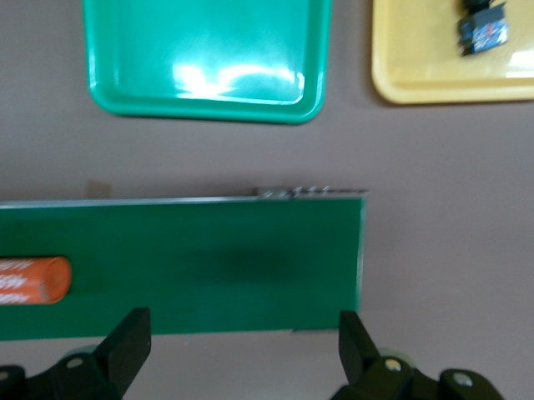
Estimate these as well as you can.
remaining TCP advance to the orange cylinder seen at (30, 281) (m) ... 0.133
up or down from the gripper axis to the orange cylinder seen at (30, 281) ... down
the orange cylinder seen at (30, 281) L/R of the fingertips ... left
